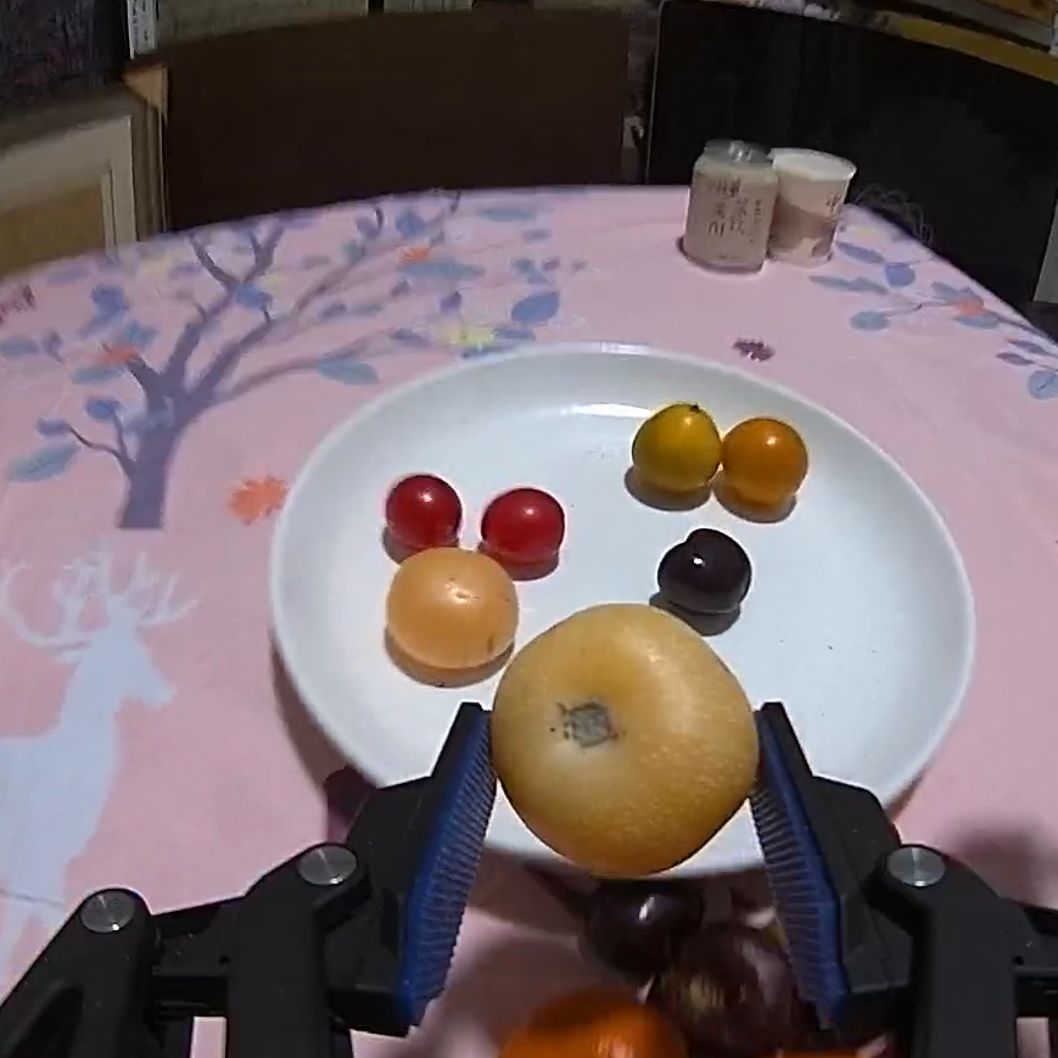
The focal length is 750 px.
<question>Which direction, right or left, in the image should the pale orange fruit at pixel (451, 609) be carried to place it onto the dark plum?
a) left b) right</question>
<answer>b) right</answer>
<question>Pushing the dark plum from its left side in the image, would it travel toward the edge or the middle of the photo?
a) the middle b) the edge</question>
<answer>b) the edge</answer>
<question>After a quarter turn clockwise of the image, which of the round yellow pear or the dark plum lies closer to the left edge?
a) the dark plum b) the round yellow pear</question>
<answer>b) the round yellow pear</answer>
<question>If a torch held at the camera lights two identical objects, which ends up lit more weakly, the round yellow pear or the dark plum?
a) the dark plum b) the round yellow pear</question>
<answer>a) the dark plum</answer>
